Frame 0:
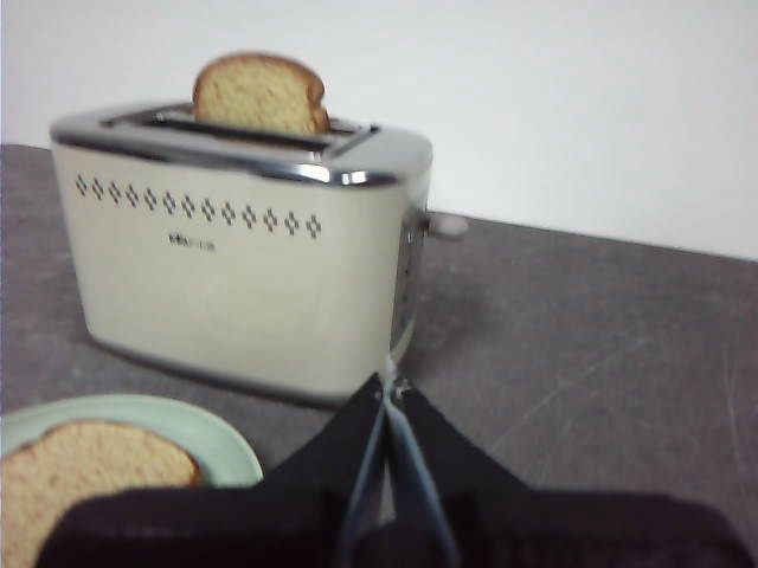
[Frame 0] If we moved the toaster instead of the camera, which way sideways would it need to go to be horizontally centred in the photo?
Right.
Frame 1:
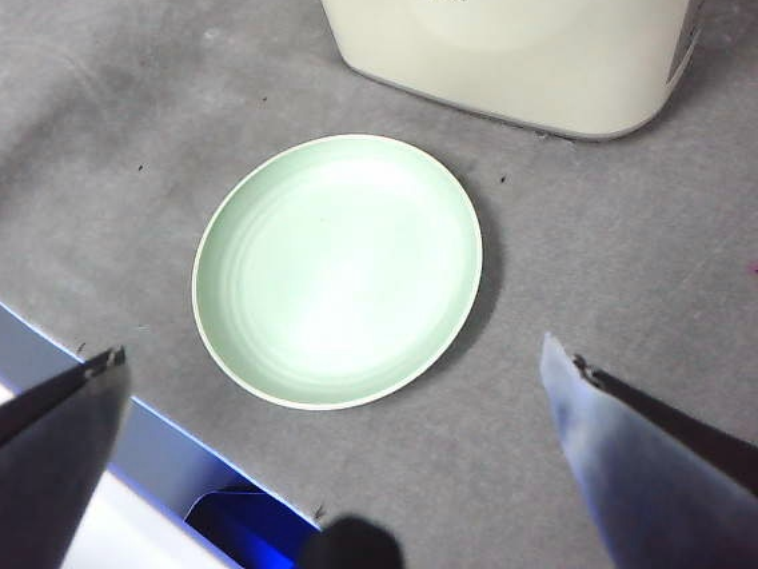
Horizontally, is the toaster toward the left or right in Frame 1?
Right.
